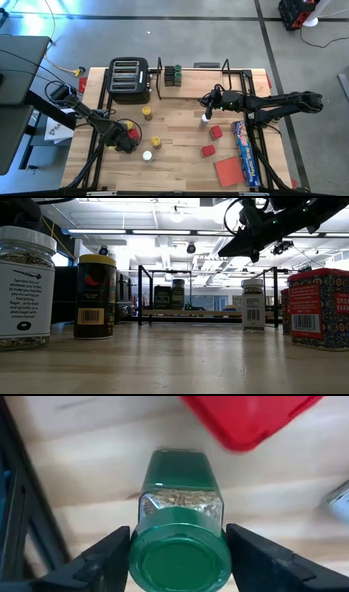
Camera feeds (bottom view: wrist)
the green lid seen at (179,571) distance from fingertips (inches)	0.9
